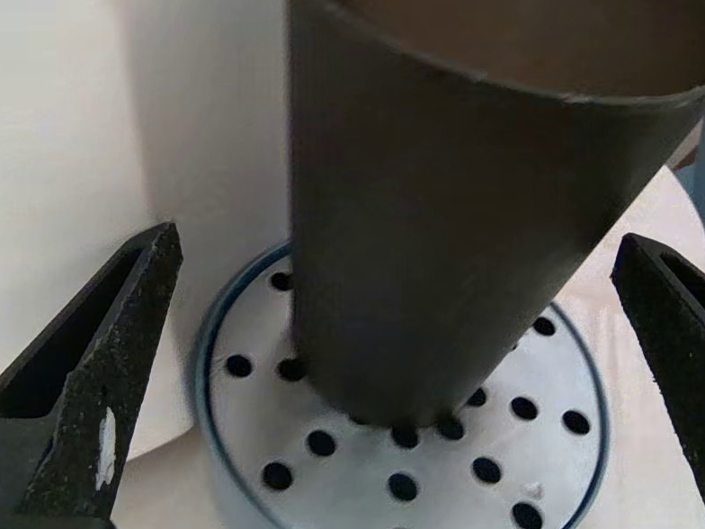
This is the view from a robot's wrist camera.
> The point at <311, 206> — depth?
about 10.9 centimeters
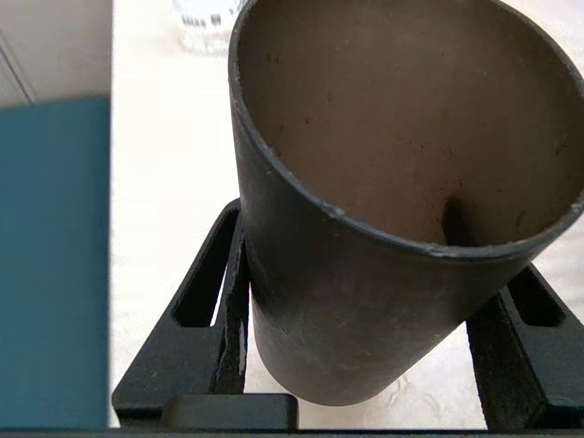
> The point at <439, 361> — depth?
about 18.0 centimeters
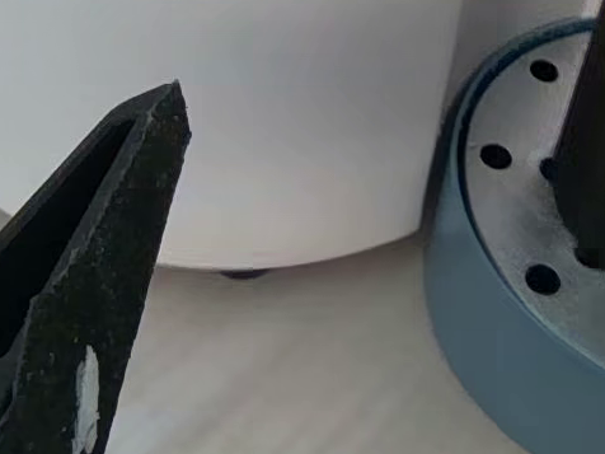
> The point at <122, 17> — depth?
about 15.1 centimeters
